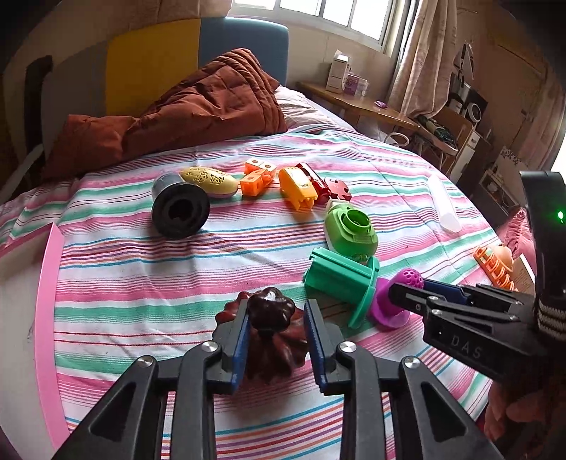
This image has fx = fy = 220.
* **depth at the brown fluted mold at 274,336:** 112 mm
* **depth of pixel 411,386:** 51 mm
* **farther target (pixel 440,113, pixel 376,272):** pixel 440,113
* **depth order pixel 258,166 vs pixel 314,311 - farther:** pixel 258,166
* **Euclidean distance the brown fluted mold at 274,336 to pixel 258,166:** 222 mm
* **pixel 102,198 depth estimate:** 214 mm
* **3D dist pixel 411,386 to pixel 347,287:** 120 mm
